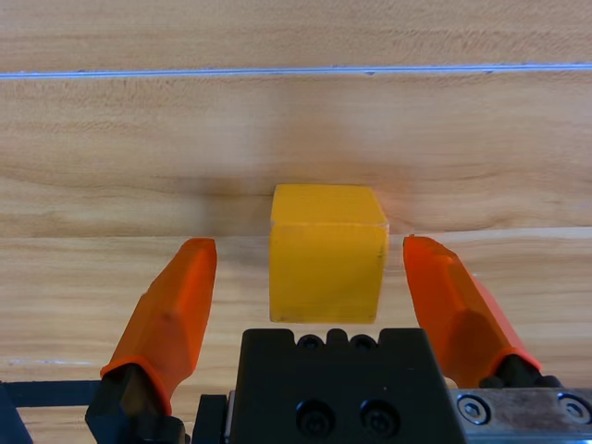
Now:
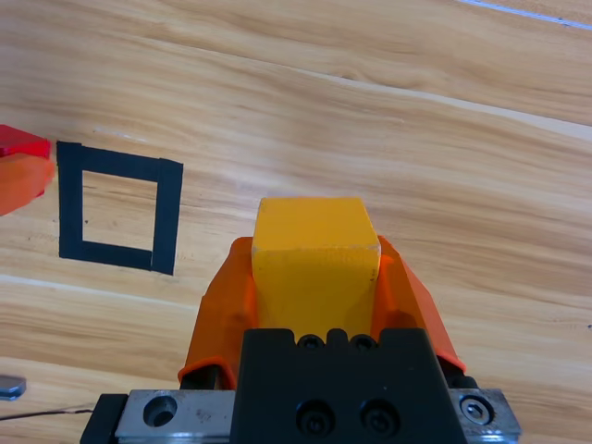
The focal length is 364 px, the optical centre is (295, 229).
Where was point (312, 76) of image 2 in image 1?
hidden
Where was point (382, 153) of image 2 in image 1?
hidden
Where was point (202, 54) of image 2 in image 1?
[129, 244]
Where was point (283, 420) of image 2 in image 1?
on the gripper
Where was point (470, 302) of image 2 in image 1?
out of view
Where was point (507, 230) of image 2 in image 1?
out of view
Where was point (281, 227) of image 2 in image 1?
moved
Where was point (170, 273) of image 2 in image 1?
out of view
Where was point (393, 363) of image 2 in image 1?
on the gripper
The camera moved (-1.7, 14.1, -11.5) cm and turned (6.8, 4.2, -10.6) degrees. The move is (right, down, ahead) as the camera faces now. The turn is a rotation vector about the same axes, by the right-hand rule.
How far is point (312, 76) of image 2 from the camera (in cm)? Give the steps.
Same point in image 1: hidden, so can't triangulate
Depth by eye ≈ 27.4 cm
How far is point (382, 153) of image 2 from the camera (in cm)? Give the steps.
Same point in image 1: hidden, so can't triangulate
Depth by eye ≈ 29.3 cm
